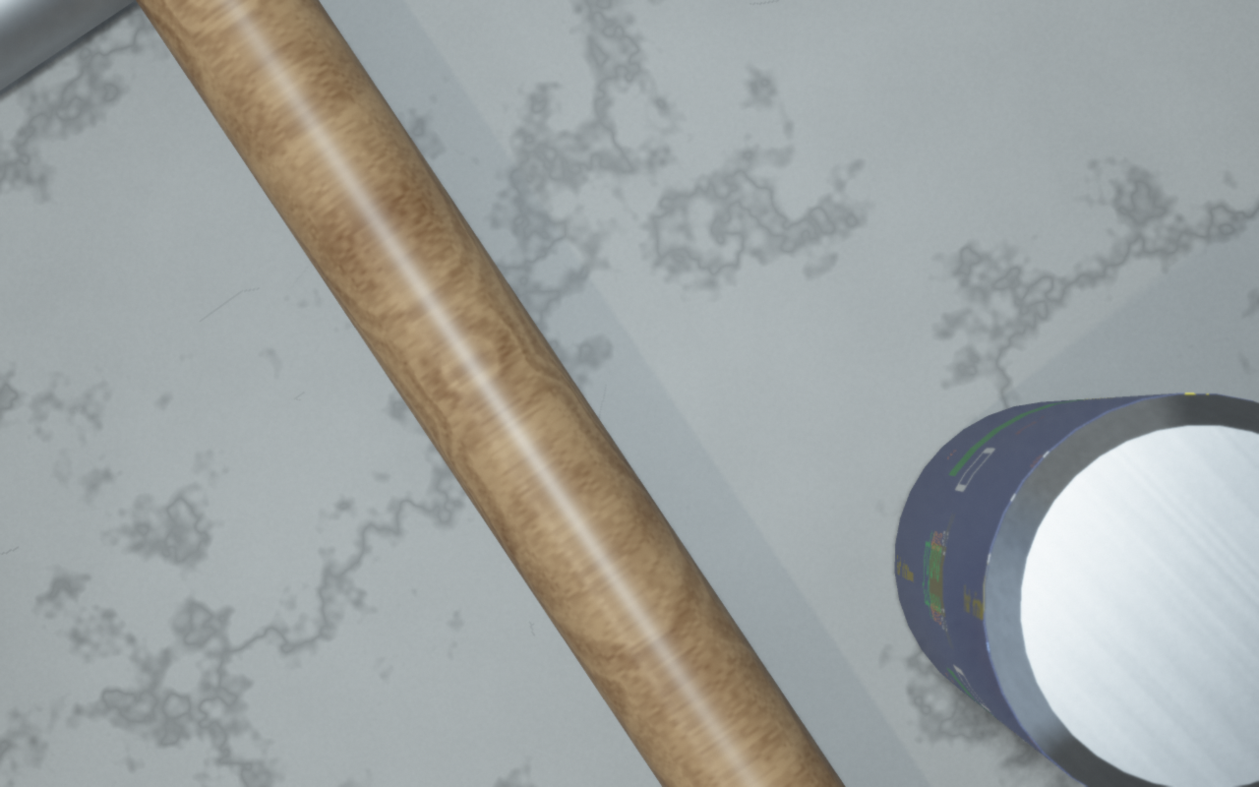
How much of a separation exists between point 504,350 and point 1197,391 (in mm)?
119

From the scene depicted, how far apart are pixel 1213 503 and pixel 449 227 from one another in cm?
15.8

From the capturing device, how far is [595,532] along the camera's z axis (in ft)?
1.560

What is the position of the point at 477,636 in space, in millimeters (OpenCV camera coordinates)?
(-26, 41, 501)

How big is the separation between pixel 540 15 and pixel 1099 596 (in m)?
0.177

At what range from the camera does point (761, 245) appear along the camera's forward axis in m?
0.501

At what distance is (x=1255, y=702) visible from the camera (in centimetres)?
36.7

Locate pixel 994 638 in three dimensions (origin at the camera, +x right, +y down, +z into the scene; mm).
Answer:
(46, 31, 370)

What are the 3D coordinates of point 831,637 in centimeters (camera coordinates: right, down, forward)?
(3.4, 4.1, 50.1)

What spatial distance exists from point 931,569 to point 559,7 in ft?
0.413

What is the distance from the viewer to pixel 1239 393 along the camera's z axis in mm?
501

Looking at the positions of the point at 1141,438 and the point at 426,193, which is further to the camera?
the point at 426,193

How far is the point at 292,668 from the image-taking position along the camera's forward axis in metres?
0.501

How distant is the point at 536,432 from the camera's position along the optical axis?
476 millimetres

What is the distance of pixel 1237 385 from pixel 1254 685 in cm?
14.2

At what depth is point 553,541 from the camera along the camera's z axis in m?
0.476

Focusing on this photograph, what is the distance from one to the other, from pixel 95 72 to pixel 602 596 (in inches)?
4.91

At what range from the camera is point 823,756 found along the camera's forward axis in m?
0.486

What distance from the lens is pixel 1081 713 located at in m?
0.367

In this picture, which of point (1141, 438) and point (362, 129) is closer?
point (1141, 438)
